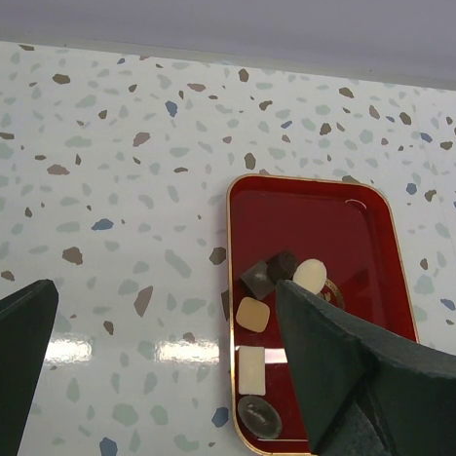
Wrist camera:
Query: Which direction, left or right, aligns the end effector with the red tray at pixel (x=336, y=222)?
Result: right
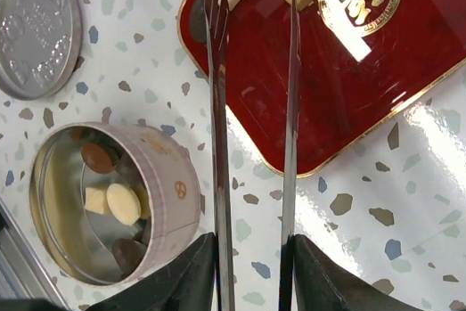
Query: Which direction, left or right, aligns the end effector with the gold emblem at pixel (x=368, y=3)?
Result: right
